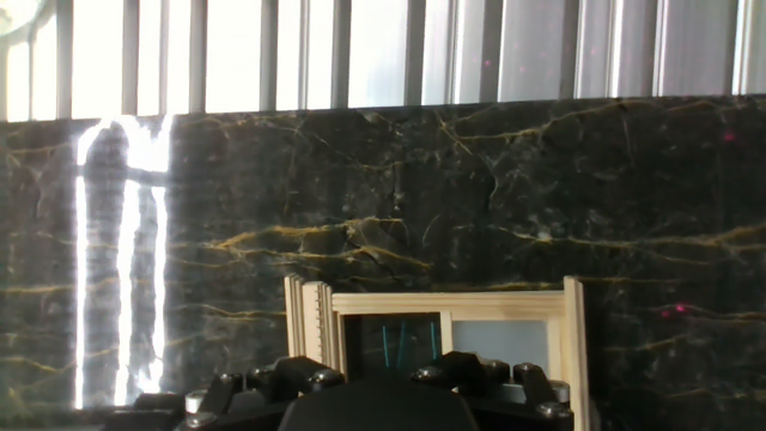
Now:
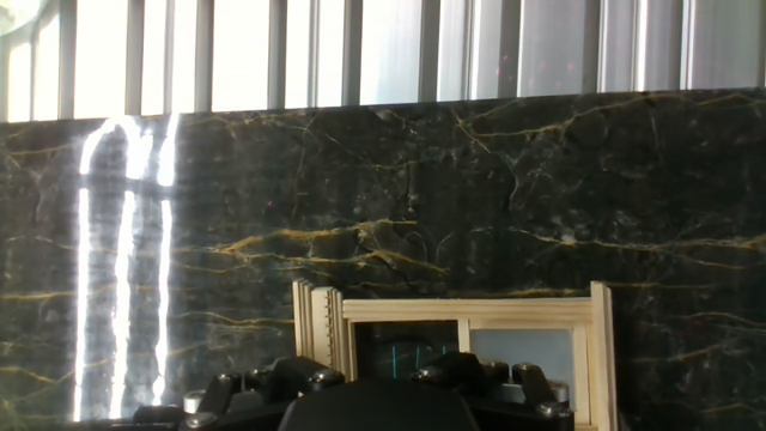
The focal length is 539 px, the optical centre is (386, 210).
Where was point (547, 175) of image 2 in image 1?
[525, 176]
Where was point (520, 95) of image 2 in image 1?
[500, 99]
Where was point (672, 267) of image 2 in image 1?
[640, 263]
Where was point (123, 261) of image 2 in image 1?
[123, 256]
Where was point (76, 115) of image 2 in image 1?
[73, 115]
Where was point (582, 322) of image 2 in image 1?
[555, 314]
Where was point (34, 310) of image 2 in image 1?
[36, 303]
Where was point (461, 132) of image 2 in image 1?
[444, 134]
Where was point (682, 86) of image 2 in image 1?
[654, 93]
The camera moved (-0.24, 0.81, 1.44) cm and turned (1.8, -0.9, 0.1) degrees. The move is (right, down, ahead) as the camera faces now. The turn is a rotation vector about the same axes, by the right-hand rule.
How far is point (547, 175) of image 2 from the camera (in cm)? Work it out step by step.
In image 1: (525, 176)
Lens distortion: small
Without the rotation = (525, 176) rotated by (-1.8, 0.9, -0.1) degrees = (534, 193)
Disparity in y = 193 − 175 = 18 px
Pixels from centre = 193 − 210 = -17 px
Depth = (focal length × move down − pixels from centre × move ahead) / disparity = (539 × 0.81 − (-17) × 1.44) / 18 = (436.59 − (-24.48)) / 18 = 461.07 / 18 = 25.6 cm
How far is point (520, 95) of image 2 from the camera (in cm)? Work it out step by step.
In image 1: (500, 99)
Lens distortion: small
Without the rotation = (500, 99) rotated by (-1.8, 0.9, -0.1) degrees = (508, 116)
Disparity in y = 116 − 95 = 21 px
Pixels from centre = 116 − 210 = -94 px
Depth = (focal length × move down − pixels from centre × move ahead) / disparity = (539 × 0.81 − (-94) × 1.44) / 21 = (436.59 − (-135.36)) / 21 = 571.95 / 21 = 27.2 cm
